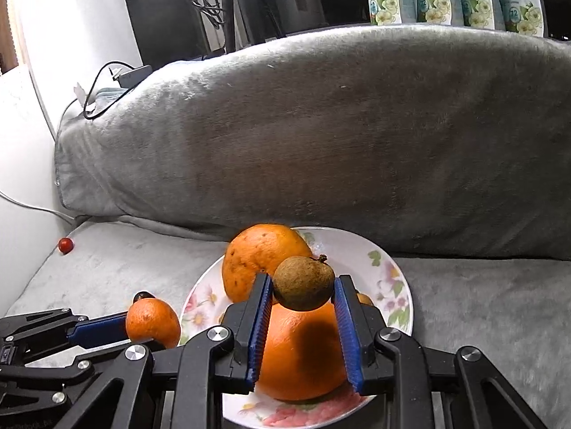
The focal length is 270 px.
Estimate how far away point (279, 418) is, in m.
0.128
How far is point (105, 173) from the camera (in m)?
0.341
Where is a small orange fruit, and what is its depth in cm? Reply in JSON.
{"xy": [148, 318], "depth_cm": 12.9}
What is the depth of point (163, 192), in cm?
30.0
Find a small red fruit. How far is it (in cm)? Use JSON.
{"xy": [65, 243], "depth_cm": 37.6}
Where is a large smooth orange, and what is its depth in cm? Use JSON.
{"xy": [259, 247], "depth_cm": 19.2}
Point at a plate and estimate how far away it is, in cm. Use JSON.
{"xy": [354, 255], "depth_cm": 22.5}
